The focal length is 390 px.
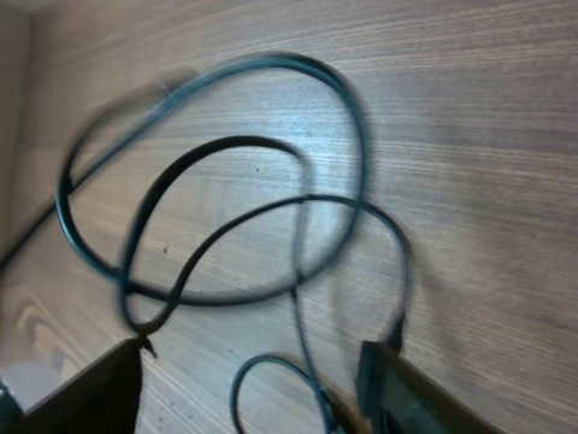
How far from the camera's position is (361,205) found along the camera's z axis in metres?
0.316

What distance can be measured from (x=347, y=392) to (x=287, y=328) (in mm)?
73

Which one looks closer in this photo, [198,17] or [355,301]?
[355,301]

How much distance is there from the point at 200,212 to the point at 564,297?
0.325 meters

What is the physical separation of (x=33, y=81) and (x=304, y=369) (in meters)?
0.792

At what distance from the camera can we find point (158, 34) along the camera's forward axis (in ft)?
1.621

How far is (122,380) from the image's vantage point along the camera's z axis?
76 mm

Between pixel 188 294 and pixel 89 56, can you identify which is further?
pixel 89 56

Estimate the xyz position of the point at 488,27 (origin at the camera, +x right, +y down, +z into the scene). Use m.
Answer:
(0.131, -0.126, 0.268)

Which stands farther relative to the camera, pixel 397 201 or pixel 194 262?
pixel 194 262

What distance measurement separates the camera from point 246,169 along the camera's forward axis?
0.392 m

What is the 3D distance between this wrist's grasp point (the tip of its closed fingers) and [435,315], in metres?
0.218

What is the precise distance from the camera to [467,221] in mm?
270

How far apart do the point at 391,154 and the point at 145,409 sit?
42.6cm

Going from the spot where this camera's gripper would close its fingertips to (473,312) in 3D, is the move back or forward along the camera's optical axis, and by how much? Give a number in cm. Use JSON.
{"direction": "forward", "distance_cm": 17.2}

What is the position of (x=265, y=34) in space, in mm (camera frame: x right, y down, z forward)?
(-24, -181, 384)

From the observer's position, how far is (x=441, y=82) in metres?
0.284

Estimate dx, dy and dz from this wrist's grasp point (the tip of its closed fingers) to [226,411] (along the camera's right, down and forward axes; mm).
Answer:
(-55, 164, 299)

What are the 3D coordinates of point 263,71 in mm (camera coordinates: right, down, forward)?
(-26, -143, 383)

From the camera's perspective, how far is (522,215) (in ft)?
0.830

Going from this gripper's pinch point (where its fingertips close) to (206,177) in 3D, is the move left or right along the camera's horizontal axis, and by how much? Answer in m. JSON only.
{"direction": "left", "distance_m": 0.084}

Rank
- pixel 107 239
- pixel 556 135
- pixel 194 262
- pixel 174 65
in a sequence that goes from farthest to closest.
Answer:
1. pixel 107 239
2. pixel 174 65
3. pixel 194 262
4. pixel 556 135

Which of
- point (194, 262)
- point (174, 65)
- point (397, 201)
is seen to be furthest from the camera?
point (174, 65)

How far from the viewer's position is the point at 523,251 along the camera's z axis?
0.252 m

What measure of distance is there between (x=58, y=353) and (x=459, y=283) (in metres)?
0.652

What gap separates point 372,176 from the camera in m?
0.312

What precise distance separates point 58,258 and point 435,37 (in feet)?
2.145
